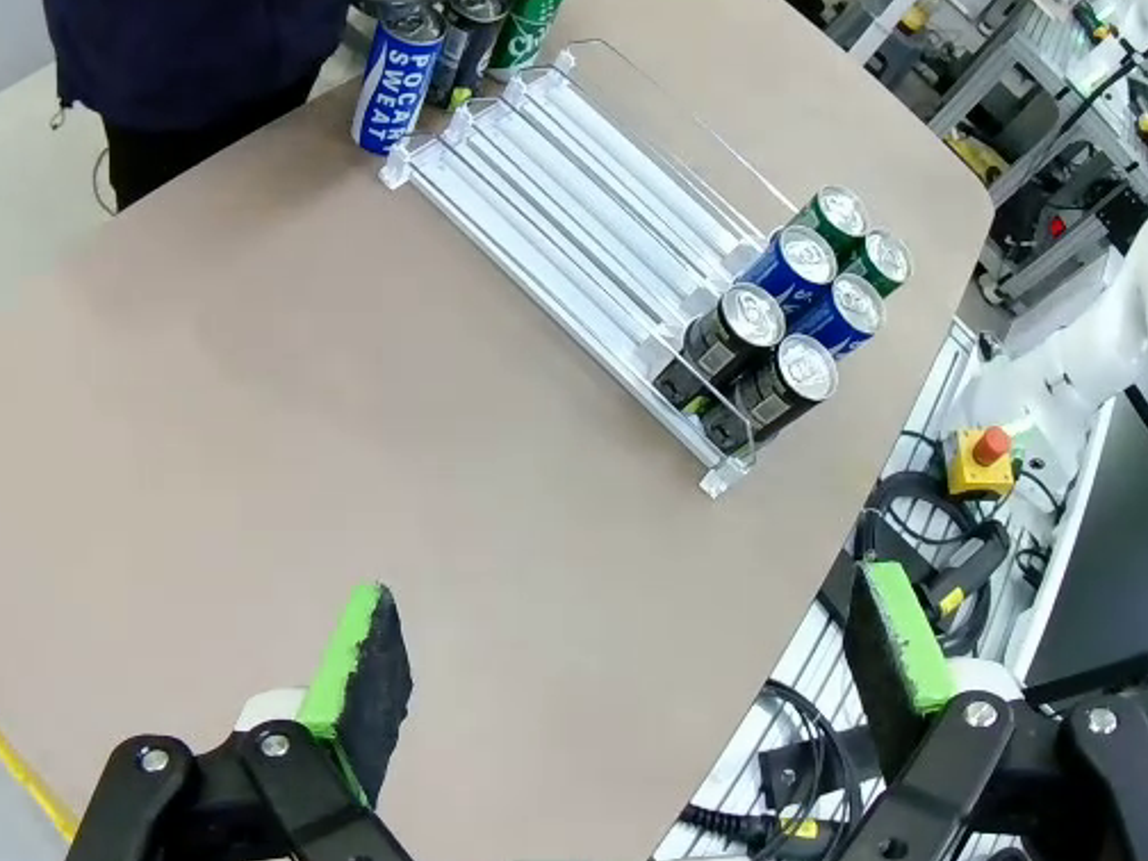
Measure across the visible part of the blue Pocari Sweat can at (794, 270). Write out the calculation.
Real span ≈ 5.3 cm
Edges: (768, 248), (821, 294)
Span in the image = √((821 - 768)² + (294 - 248)²) = 70 px
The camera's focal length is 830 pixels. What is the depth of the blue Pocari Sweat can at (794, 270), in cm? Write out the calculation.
Distance = focal length × real span / span in the image = 830 × 5.3 / 70 = 62.8 cm
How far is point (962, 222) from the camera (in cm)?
97.1
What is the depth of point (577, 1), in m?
0.873
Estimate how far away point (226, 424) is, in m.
0.524
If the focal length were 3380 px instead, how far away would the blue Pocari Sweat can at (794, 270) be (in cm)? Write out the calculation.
Distance = focal length × real span / span in the image = 3380 × 5.3 / 70 = 255.9 cm
